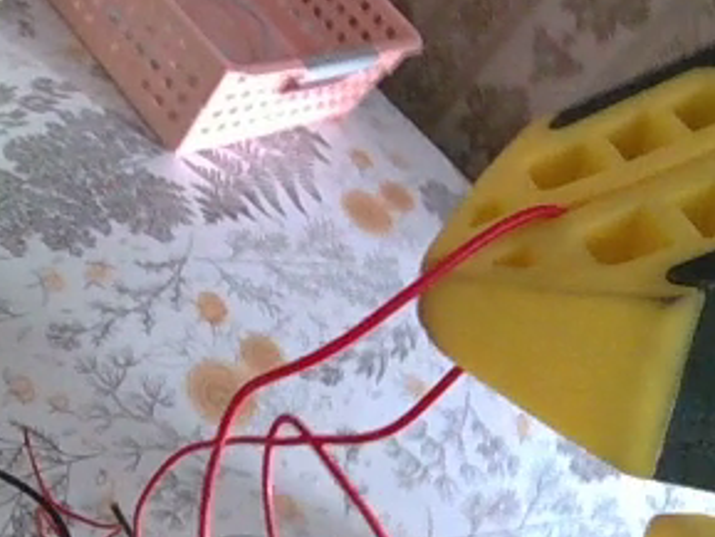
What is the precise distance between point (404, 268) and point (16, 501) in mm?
328

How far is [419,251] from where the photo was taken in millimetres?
680

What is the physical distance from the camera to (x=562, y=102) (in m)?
0.790

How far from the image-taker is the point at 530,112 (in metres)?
0.806

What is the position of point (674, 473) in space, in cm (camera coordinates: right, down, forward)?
(4.5, 3.0, 14.9)

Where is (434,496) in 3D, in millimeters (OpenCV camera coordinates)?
(40, 123, 538)

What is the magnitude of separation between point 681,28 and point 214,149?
35.6 cm

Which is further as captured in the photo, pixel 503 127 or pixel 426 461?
pixel 503 127

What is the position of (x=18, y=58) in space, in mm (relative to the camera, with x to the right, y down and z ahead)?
(-211, -131, 574)

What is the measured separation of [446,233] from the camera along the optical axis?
152 millimetres

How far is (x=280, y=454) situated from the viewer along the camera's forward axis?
0.496m

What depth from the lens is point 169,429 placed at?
466 millimetres

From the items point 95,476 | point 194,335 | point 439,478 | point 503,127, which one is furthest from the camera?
point 503,127

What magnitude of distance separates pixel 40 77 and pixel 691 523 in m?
0.549

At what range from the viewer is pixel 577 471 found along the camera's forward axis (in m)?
0.622

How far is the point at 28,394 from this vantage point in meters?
0.432

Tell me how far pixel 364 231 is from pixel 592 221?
516 millimetres

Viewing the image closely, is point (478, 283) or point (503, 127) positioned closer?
point (478, 283)

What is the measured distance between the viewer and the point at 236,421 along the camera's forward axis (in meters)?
0.491

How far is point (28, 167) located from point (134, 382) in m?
0.144

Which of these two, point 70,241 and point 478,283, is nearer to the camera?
point 478,283

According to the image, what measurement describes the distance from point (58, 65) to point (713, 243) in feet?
1.736

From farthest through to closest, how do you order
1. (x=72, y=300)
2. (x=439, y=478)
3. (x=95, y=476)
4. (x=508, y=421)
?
(x=508, y=421)
(x=439, y=478)
(x=72, y=300)
(x=95, y=476)
